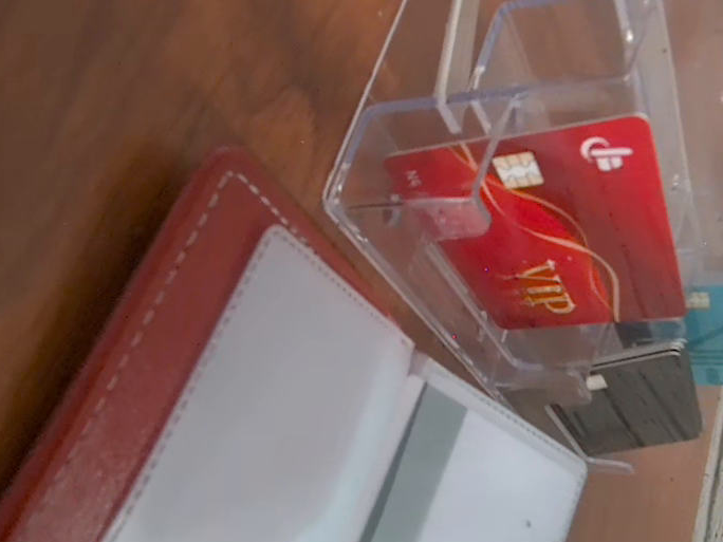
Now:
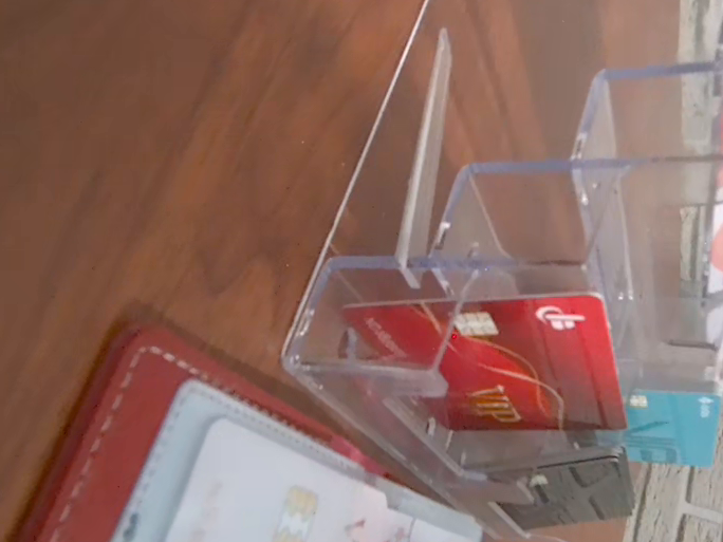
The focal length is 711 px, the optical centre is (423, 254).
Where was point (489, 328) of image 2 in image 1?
[534, 175]
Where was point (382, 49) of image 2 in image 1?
out of view
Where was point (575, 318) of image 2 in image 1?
[622, 153]
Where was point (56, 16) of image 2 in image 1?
out of view
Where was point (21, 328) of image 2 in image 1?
[58, 85]
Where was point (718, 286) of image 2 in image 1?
out of view
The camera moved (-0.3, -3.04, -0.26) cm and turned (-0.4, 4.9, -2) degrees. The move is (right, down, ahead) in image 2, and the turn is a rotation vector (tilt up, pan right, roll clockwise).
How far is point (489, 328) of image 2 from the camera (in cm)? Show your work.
Same point in image 1: (534, 175)
Lens distortion: small
With the camera's turn undone = (534, 175) rotated by (0.4, -4.9, 2) degrees = (475, 174)
Shift in y = 174 - 328 = -154 px
Pixels from centre = 174 - 254 = -80 px
Depth = (focal length * move down - pixels from centre * move ahead) / shift = (711 * (-3.04) - (-80) * (-0.26)) / (-154) = (-2161.44 - 20.8) / (-154) = -2182.24 / (-154) = 14.2 cm
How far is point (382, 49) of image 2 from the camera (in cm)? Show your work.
Same point in image 1: out of view, so can't triangulate
Depth by eye: about 15.4 cm
